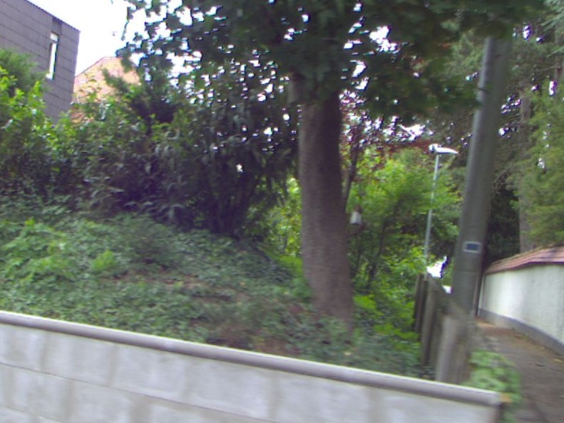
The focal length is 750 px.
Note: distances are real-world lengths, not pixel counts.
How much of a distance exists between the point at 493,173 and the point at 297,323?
271 centimetres

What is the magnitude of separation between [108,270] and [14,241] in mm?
1637

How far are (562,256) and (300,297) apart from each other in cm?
932

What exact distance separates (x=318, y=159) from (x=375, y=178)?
6.07 m

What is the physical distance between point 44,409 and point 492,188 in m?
5.52

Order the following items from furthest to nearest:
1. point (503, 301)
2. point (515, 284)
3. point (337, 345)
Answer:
point (503, 301), point (515, 284), point (337, 345)

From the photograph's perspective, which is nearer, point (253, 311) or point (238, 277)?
point (253, 311)

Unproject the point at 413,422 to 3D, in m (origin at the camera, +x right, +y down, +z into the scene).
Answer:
(0.59, 0.92, 3.40)

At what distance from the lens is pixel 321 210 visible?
7.76 meters

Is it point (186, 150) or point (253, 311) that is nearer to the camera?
point (253, 311)

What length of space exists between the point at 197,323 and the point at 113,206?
10.4ft

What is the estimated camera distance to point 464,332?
20.5 ft

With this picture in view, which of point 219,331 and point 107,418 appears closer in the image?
point 107,418

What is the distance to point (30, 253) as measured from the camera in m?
7.61

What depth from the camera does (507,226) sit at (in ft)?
111

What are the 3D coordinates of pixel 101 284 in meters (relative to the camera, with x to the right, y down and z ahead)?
(-1.72, 0.66, 6.93)

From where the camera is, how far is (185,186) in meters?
9.12

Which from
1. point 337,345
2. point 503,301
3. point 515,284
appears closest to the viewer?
point 337,345

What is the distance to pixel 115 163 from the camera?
9.69m

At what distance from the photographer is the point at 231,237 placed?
954 cm

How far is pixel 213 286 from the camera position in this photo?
716cm

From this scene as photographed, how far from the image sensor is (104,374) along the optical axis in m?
4.07

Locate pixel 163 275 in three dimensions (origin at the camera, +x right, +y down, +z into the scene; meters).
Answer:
(-1.17, 0.59, 7.29)
